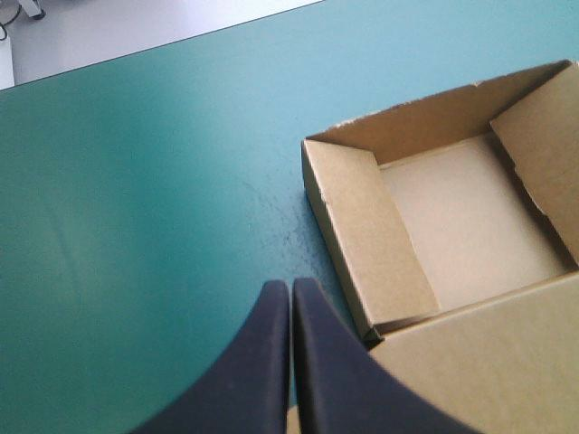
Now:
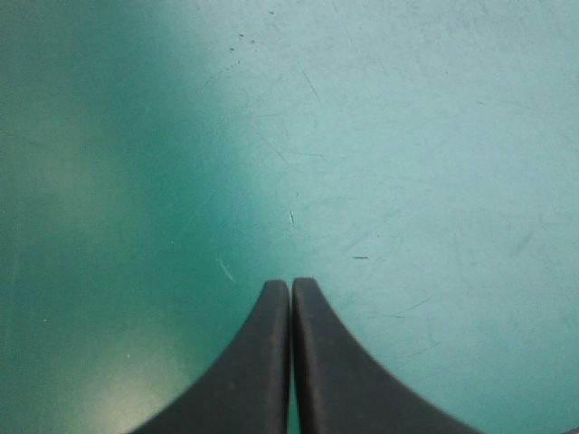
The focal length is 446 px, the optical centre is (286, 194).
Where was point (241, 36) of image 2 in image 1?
hidden
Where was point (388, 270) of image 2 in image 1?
out of view
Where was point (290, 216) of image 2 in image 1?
out of view
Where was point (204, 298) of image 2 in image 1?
out of view
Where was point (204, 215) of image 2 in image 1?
out of view
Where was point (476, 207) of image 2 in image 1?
out of view
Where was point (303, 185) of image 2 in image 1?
out of view
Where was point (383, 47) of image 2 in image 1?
hidden
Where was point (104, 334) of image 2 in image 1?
out of view
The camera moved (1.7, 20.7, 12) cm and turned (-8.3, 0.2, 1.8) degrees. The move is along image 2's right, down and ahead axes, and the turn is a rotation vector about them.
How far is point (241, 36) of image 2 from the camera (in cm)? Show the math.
Match in image 1: hidden, so can't triangulate
Estimated depth ≈ 33.9 cm
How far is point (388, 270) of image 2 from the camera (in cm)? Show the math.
Match in image 1: out of view, so can't triangulate
Estimated depth ≈ 27.8 cm
